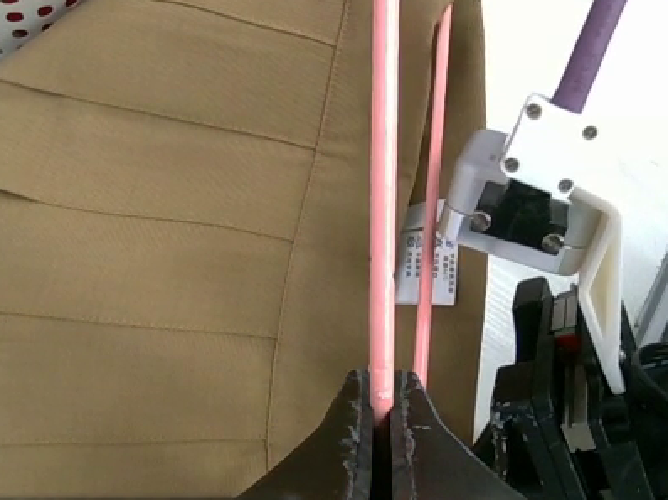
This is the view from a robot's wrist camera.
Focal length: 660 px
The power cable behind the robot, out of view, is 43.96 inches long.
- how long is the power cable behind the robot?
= The power cable is 43.96 inches long.
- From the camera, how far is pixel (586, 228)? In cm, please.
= 15.3
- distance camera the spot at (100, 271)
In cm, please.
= 24.7
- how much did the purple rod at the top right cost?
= Can't tell the purple rod's price from a photo.
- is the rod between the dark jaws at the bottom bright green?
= No, the rod between the jaws is pink.
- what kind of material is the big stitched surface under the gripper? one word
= Fabric
